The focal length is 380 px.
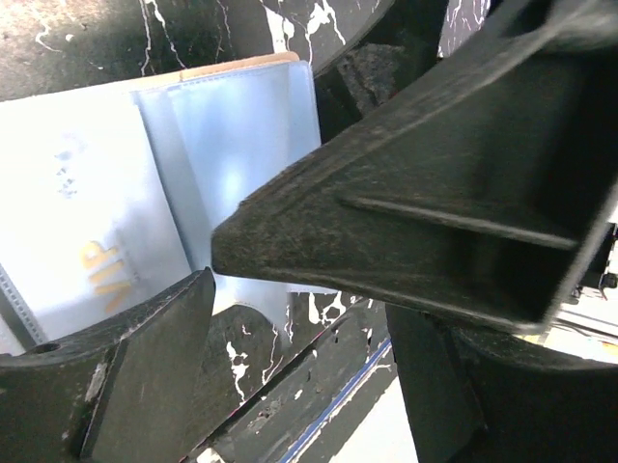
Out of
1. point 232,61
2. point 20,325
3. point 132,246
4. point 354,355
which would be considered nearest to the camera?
point 20,325

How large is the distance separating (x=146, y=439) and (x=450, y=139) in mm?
96

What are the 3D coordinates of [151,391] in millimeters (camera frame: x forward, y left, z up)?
(90, 36, -38)

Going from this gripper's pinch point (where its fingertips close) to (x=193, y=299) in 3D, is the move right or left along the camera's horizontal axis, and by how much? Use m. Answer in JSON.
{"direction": "left", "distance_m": 0.034}

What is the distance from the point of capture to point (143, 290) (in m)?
0.138

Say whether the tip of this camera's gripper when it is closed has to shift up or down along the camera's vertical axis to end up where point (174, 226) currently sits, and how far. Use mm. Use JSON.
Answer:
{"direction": "up", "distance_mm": 22}

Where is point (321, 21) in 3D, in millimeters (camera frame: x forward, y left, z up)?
(197, -10, 112)

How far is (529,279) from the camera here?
88 mm

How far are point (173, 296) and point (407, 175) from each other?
3.03 inches

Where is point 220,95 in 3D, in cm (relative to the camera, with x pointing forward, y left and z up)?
(14.7, 3.2, 5.4)

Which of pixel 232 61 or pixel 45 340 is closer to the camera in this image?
pixel 45 340

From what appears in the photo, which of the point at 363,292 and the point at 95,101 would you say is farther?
the point at 95,101

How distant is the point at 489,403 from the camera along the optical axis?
6.6 cm

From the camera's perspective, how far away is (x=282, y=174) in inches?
3.42

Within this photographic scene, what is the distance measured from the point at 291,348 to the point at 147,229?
0.134 meters

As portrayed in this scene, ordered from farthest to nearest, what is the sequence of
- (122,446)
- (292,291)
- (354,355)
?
(354,355), (292,291), (122,446)

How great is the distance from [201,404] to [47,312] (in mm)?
99

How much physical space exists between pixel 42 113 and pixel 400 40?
0.398 ft

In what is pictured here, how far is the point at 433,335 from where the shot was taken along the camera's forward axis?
0.307 ft

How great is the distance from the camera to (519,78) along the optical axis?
7.2 cm

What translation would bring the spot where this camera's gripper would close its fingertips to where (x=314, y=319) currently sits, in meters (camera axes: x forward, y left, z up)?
(0.099, -0.010, -0.037)

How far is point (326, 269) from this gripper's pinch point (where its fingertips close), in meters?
0.059

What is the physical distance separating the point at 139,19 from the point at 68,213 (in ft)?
0.233

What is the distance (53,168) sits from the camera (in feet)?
0.356

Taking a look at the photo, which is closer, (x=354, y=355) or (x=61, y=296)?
(x=61, y=296)

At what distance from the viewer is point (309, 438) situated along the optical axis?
272 mm

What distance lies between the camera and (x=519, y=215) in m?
0.081
